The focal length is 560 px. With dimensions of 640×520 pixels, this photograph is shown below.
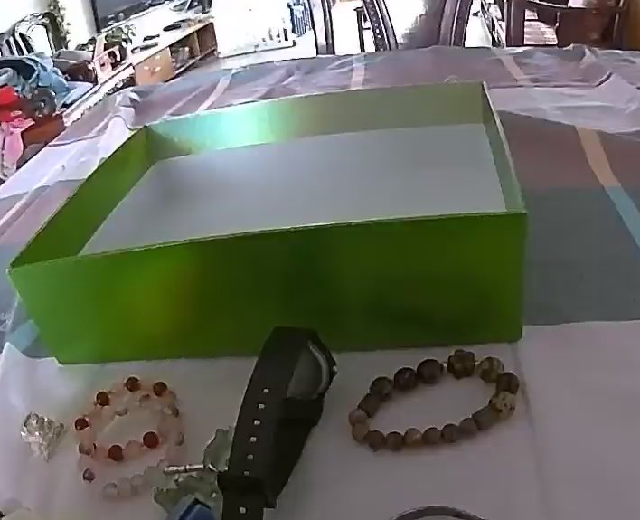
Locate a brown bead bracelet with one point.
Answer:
(435, 407)

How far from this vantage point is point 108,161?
39.0 cm

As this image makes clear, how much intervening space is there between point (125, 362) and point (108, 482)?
0.274 feet

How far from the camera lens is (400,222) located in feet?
0.757

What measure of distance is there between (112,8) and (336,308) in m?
4.664

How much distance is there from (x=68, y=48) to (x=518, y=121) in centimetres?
401.8

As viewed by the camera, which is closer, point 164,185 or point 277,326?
point 277,326

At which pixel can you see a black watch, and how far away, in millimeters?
(273, 449), 205 millimeters

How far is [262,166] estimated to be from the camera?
441 mm

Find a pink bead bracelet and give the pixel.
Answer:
[128,434]

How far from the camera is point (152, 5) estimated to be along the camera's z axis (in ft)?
14.955

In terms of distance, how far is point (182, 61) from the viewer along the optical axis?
4486 mm

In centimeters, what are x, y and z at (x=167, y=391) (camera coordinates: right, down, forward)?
(-8.1, 6.5, 27.8)

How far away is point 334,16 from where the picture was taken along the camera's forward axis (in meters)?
1.085

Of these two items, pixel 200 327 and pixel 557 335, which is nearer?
pixel 557 335

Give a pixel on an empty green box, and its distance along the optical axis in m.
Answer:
(280,294), 0.262 m

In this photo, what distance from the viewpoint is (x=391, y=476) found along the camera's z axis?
0.700 ft

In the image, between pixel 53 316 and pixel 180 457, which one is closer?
pixel 180 457

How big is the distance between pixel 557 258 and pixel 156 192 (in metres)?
0.319

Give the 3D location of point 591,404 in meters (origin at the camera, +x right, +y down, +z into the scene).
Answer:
(0.119, 0.063, 0.219)

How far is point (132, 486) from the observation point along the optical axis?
0.766 feet
